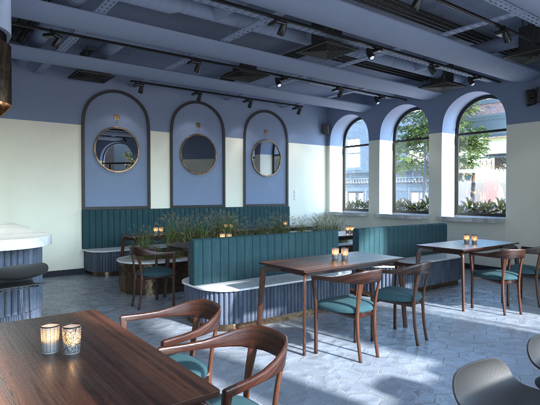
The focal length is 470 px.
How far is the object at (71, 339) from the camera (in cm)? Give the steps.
Opposite edges: (71, 323), (71, 355)
Real span ≈ 13.6 cm
Span in pixels = 355 − 323 = 32 px
Distance from the camera = focal length × real span ÷ span in pixels = 470 × 13.6 ÷ 32 = 199.8 cm
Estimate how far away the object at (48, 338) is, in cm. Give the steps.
Opposite edges: (49, 323), (49, 354)
Real span ≈ 13.5 cm
Span in pixels = 354 − 323 = 31 px
Distance from the camera = focal length × real span ÷ span in pixels = 470 × 13.5 ÷ 31 = 204.7 cm
